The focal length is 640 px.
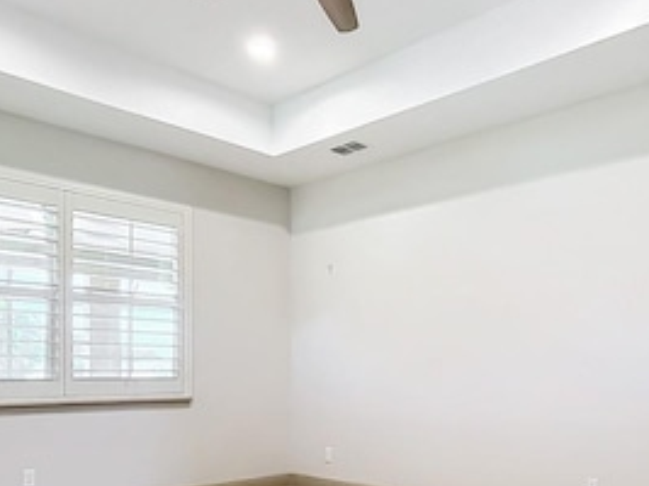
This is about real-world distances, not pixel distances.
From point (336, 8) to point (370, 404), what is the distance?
10.5ft

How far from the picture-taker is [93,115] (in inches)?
197

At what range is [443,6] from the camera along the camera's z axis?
4.06 metres

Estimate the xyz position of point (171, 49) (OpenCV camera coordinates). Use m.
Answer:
(-0.94, -1.20, 4.88)

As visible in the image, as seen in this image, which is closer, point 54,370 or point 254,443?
point 54,370

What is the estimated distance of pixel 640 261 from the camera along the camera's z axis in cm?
370

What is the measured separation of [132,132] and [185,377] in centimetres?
193

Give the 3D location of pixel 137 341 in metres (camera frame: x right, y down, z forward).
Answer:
(-1.44, 0.84, 5.37)

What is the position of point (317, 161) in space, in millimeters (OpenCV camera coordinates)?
(-4, -618, 5698)

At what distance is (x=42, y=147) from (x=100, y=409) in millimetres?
1927

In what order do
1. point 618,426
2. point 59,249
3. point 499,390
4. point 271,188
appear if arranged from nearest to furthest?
point 618,426 < point 499,390 < point 59,249 < point 271,188

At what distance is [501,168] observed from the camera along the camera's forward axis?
4.66m

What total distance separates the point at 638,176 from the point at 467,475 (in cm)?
239

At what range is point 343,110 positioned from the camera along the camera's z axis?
5.00 meters

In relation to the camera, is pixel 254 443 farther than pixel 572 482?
Yes

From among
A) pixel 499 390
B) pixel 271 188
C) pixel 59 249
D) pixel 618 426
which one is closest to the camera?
pixel 618 426

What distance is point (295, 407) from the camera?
6.08 metres

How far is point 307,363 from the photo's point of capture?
19.8 ft

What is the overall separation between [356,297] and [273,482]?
1929mm

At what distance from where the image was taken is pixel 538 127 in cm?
448

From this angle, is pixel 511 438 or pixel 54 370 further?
pixel 54 370

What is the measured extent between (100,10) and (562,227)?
3111mm

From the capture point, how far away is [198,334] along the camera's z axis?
5.71m
